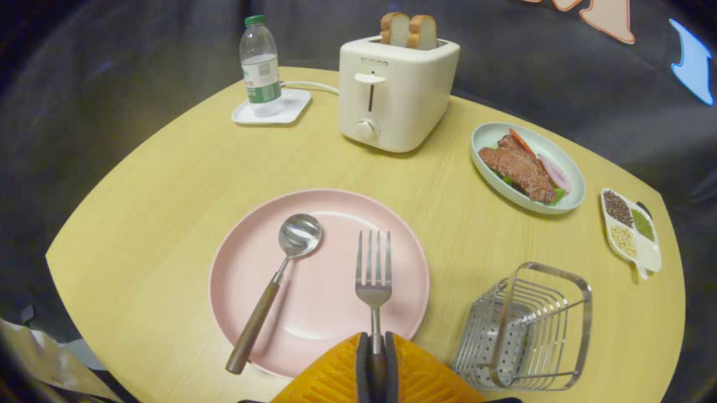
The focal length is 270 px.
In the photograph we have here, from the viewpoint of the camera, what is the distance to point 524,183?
0.30m

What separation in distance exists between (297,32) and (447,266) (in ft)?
2.68

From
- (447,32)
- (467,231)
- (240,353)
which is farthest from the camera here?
(447,32)

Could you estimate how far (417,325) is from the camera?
19.4 centimetres

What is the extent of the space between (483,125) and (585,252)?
0.28 m

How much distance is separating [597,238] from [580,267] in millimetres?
82

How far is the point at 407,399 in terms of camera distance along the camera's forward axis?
0.224 ft

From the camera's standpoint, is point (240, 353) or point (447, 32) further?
point (447, 32)

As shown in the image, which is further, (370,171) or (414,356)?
(370,171)

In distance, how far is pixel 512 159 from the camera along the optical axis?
33.5 centimetres

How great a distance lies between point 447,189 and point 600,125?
0.52 metres

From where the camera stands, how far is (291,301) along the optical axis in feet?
0.79

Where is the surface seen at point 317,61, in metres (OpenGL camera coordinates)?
(-0.130, 0.481, -0.707)

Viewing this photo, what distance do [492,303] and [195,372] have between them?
0.998 ft

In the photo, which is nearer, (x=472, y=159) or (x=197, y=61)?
(x=472, y=159)

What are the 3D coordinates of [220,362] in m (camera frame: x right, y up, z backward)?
(-0.140, -0.173, -0.195)

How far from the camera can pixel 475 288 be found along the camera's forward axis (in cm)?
24.8

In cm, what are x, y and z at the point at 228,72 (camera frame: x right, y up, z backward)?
(-45.1, 51.8, -75.7)

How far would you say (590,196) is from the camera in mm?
340

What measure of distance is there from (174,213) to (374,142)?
30.7 centimetres

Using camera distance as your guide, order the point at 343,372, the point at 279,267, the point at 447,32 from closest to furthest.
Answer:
the point at 343,372, the point at 279,267, the point at 447,32

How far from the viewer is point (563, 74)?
1.368 feet

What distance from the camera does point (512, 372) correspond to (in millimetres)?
174
